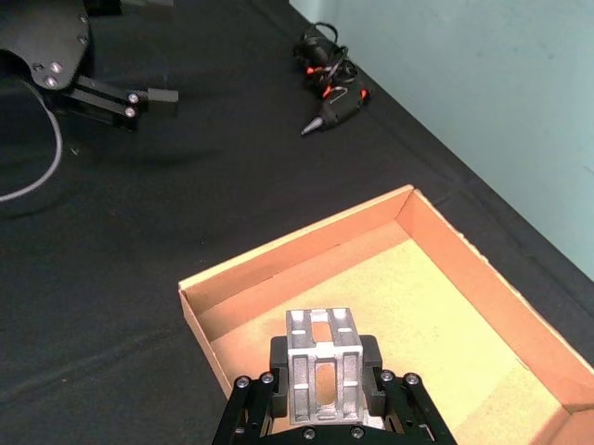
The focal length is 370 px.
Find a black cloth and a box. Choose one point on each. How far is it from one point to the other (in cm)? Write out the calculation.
Black cloth: pixel (141, 210), depth ≈ 28.2 cm
Box: pixel (506, 382), depth ≈ 25.7 cm
Offset in the image plane ≈ 29.5 cm
Depth offset = 28.2 - 25.7 = 2.5 cm
Total distance = √(offset in the image plane² + depth offset²) = √(29.5² + 2.5²) = 29.6 cm
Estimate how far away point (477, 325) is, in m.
0.280
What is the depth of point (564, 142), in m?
0.554
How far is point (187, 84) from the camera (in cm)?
39.1
